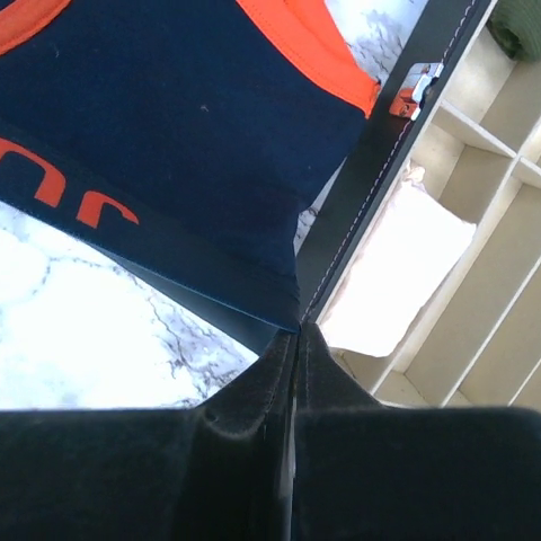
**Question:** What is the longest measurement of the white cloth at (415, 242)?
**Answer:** Approx. 9.1 cm.

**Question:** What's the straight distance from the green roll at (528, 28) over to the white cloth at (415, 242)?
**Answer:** Approx. 11.3 cm.

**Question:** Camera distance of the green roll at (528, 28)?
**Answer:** Approx. 20.6 cm.

